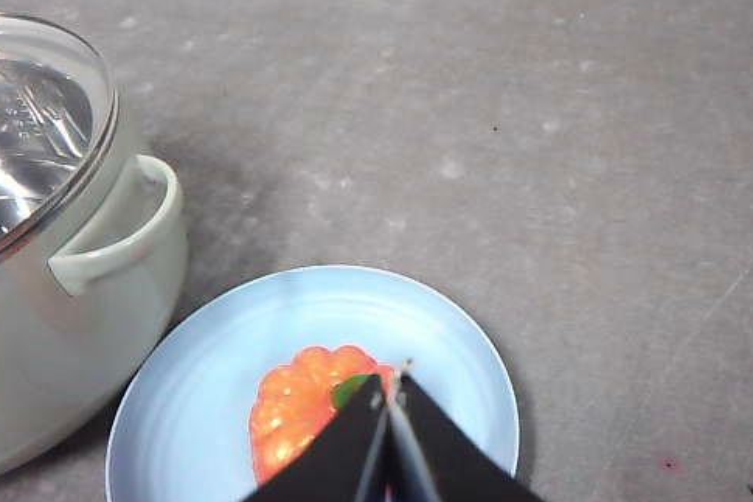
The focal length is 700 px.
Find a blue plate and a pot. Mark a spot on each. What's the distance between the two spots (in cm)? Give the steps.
Blue plate: at (179, 468), depth ≈ 35.6 cm
Pot: at (33, 243), depth ≈ 29.1 cm
Gap in the image plane ≈ 12.0 cm
Depth gap = 35.6 − 29.1 = 6.5 cm
Total distance = √(gap in the image plane² + depth gap²) = √(12.0² + 6.5²) = 13.6 cm
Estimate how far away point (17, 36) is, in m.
0.392
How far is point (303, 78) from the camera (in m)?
0.584
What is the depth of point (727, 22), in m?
0.595
